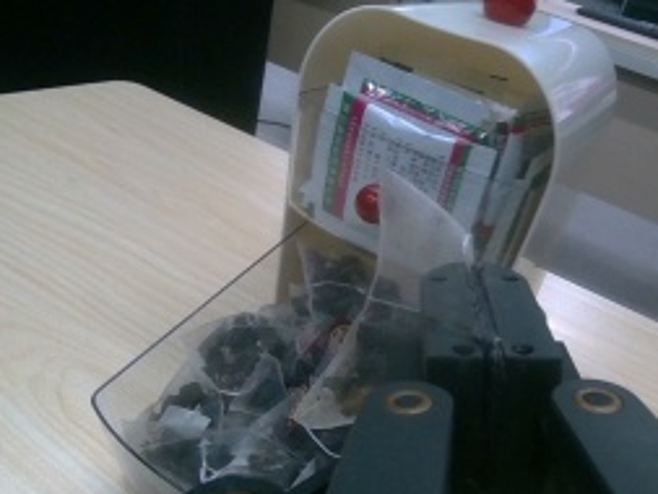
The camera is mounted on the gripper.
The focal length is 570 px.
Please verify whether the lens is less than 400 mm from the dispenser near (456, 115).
Yes
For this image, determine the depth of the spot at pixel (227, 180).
548 mm
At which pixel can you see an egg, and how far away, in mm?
No egg in view
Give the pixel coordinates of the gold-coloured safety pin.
No gold-coloured safety pin in this image
